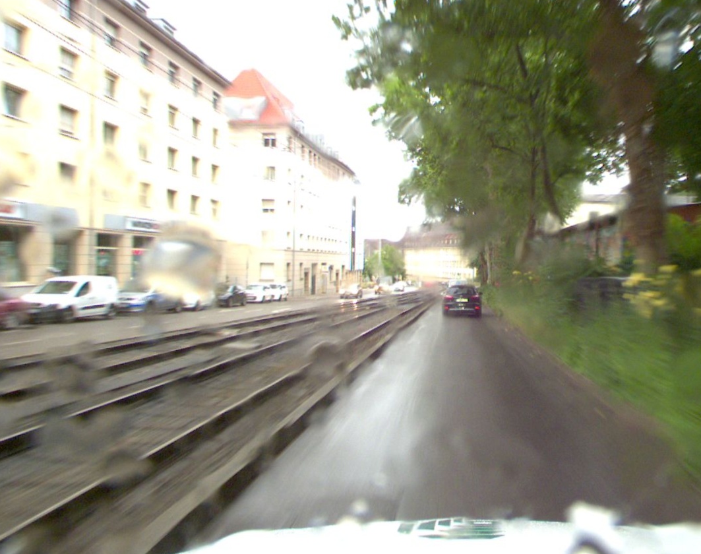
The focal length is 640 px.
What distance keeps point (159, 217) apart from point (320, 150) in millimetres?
33814

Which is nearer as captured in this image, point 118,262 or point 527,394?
point 527,394

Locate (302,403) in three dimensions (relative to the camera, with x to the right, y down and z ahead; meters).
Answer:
(-0.63, 1.81, 9.41)

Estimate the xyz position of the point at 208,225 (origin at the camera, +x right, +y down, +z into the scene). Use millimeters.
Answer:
(-10410, -3827, 50814)

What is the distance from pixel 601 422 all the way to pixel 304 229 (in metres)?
61.1

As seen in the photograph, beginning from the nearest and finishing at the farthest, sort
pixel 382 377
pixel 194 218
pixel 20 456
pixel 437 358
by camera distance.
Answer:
pixel 20 456, pixel 382 377, pixel 437 358, pixel 194 218

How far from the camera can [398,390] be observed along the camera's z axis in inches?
394

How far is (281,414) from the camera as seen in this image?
8797 mm

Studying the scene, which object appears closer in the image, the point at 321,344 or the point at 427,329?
the point at 321,344

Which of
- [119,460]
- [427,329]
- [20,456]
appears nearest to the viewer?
[20,456]

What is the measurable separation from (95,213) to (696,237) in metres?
29.7

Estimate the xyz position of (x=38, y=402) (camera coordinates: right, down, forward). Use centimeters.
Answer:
(-424, 173, 964)

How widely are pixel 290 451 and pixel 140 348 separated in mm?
10227

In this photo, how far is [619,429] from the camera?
22.5ft

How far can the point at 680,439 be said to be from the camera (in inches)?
210

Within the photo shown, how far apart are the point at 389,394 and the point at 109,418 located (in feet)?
12.6

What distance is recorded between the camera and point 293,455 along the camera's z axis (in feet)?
21.5

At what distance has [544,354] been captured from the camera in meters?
12.9

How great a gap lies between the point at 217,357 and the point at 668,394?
34.1ft

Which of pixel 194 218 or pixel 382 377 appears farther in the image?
pixel 194 218

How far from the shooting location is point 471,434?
23.2 feet

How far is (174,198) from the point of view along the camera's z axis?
45.6 meters

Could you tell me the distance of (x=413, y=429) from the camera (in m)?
7.48
